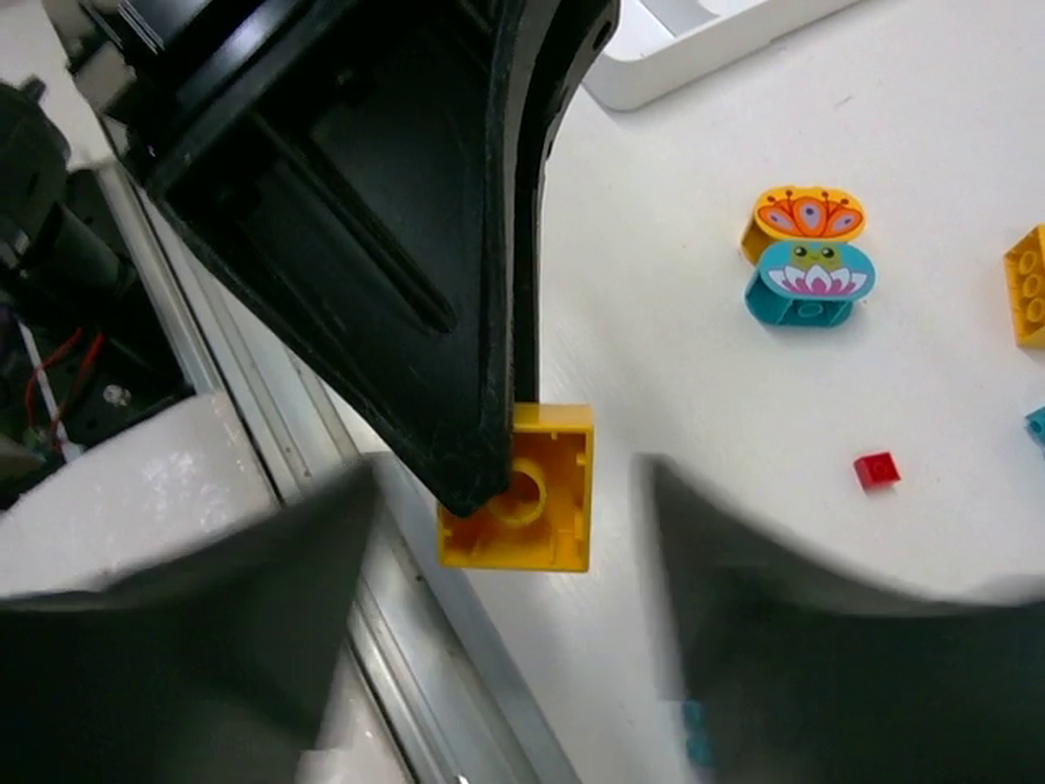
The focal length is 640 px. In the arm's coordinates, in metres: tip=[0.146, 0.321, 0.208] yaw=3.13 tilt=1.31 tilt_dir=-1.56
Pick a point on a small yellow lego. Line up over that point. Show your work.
Small yellow lego: at (534, 526)
Spot straight below the gripper: (511, 469)
Offset right in the image ≈ 0.006 m
Offset up in the image ≈ -0.016 m
Image right, in the arm's axes = (cos(yaw), sin(yaw)) = (cos(3.13), sin(3.13)) = (-1.000, 0.012)
Image up, in the arm's axes = (-sin(yaw), cos(yaw)) = (-0.012, -1.000)
Move = offset right * image right + offset up * image up = 0.006 * (-1.000, 0.012) + (-0.016) * (-0.012, -1.000) = (-0.006, 0.016) m
New position = tip + move = (0.146, 0.321) + (-0.006, 0.016) = (0.140, 0.337) m
Length of the move = sqrt((-0.006)^2 + 0.016^2) = 0.017 m
Lined up to begin with (within 0.02 m)? 0.017 < 0.02, so yes
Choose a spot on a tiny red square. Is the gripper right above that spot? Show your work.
Tiny red square: at (876, 469)
Spot straight below the gripper: (511, 469)
Offset right in the image ≈ 0.167 m
Offset up in the image ≈ 0.057 m
Image right, in the arm's axes = (cos(yaw), sin(yaw)) = (cos(3.13), sin(3.13)) = (-1.000, 0.012)
Image up, in the arm's axes = (-sin(yaw), cos(yaw)) = (-0.012, -1.000)
Move = offset right * image right + offset up * image up = 0.167 * (-1.000, 0.012) + 0.057 * (-0.012, -1.000) = (-0.168, -0.055) m
New position = tip + move = (0.146, 0.321) + (-0.168, -0.055) = (-0.022, 0.266) m
Length of the move = sqrt((-0.168)^2 + (-0.055)^2) = 0.177 m
Lined up (within 0.02 m)? 0.177 >= 0.02, so no
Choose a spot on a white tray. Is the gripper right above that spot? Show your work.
White tray: at (720, 33)
Spot straight below the gripper: (511, 469)
Offset right in the image ≈ 0.115 m
Offset up in the image ≈ 0.346 m
Image right, in the arm's axes = (cos(yaw), sin(yaw)) = (cos(3.13), sin(3.13)) = (-1.000, 0.012)
Image up, in the arm's axes = (-sin(yaw), cos(yaw)) = (-0.012, -1.000)
Move = offset right * image right + offset up * image up = 0.115 * (-1.000, 0.012) + 0.346 * (-0.012, -1.000) = (-0.119, -0.345) m
New position = tip + move = (0.146, 0.321) + (-0.119, -0.345) = (0.027, -0.024) m
Length of the move = sqrt((-0.119)^2 + (-0.345)^2) = 0.365 m
Lined up (within 0.02 m)? 0.365 >= 0.02, so no
